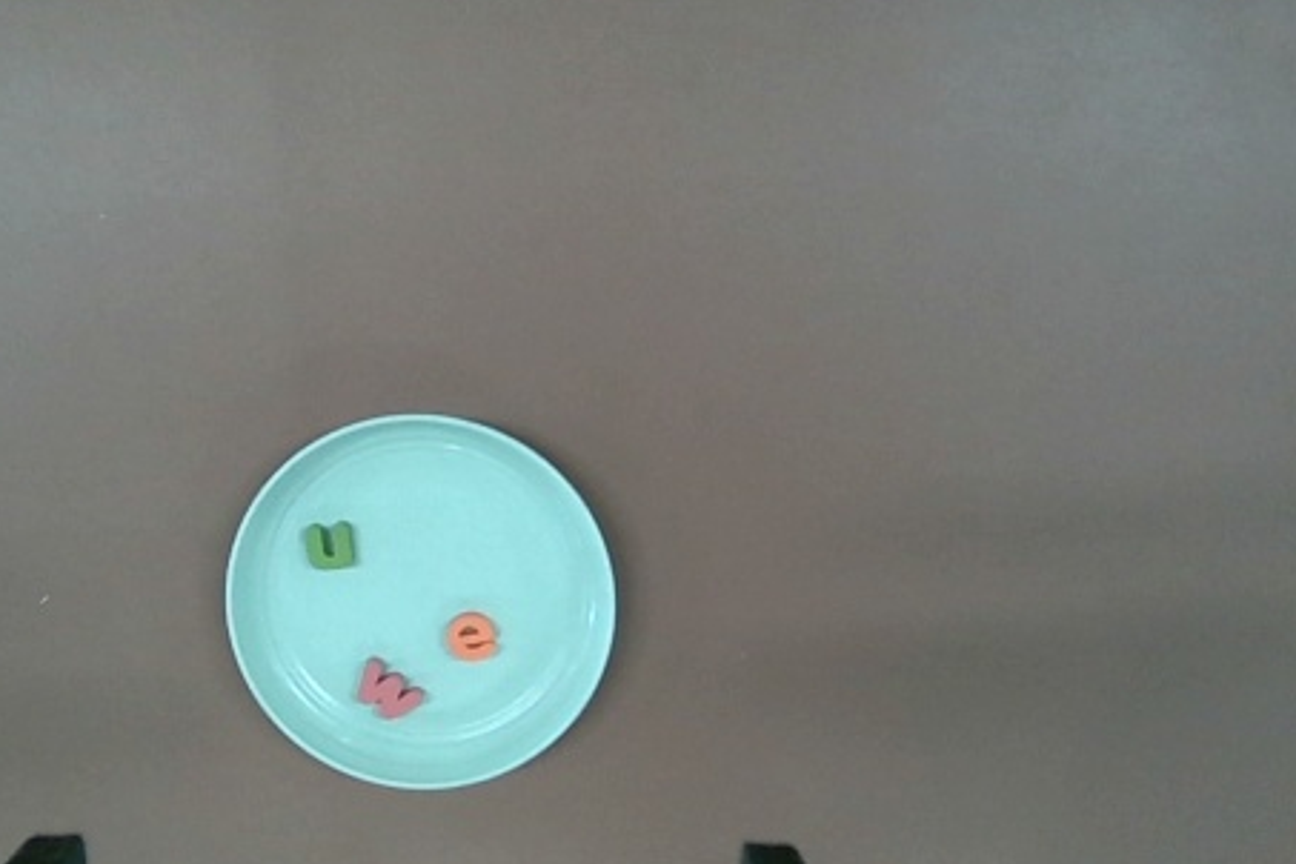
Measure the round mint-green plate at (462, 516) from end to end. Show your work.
Real size ≈ 19.8 cm
Endpoints: (227, 602), (613, 602)
Size in the image = 613 - 227 = 386 px
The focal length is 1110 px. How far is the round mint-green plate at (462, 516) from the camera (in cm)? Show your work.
Distance = focal length * real size / size in the image = 1110 * 19.8 / 386 = 56.9 cm
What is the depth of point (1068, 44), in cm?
52.0
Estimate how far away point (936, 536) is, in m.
0.566
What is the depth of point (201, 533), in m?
0.589
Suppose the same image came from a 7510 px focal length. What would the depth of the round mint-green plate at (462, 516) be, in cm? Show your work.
Distance = focal length * real size / size in the image = 7510 * 19.8 / 386 = 385.2 cm
